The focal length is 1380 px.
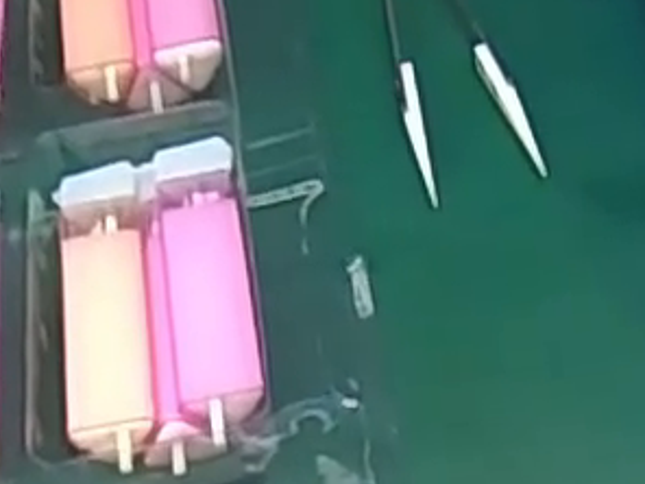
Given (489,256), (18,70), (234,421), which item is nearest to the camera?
(234,421)

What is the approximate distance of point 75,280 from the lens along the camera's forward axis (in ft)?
0.98

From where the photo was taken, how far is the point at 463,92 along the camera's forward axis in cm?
33.2

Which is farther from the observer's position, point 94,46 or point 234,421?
point 94,46

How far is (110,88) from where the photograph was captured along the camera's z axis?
33.8 cm

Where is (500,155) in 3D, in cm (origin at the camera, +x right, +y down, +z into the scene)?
(4.2, -2.0, 32.1)

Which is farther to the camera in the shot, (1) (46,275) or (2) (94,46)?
(2) (94,46)

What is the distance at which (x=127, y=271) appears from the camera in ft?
0.99

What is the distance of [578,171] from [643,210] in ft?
0.06

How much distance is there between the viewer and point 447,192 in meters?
0.32

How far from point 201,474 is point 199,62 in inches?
4.19

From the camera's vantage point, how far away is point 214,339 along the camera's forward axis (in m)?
0.28

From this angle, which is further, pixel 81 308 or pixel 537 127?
pixel 537 127

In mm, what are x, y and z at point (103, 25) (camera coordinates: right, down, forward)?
(-54, -54, 346)

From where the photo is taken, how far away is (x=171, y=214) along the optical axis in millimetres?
306

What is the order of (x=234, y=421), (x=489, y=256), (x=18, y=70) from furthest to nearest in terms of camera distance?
1. (x=18, y=70)
2. (x=489, y=256)
3. (x=234, y=421)

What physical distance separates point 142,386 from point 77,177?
5.7 cm

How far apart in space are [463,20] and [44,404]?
0.14 m

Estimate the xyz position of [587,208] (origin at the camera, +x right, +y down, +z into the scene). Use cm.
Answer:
(6.0, -0.8, 31.1)

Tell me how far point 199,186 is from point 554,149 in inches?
3.26

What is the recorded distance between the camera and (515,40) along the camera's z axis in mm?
340

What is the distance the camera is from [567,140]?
0.32 meters
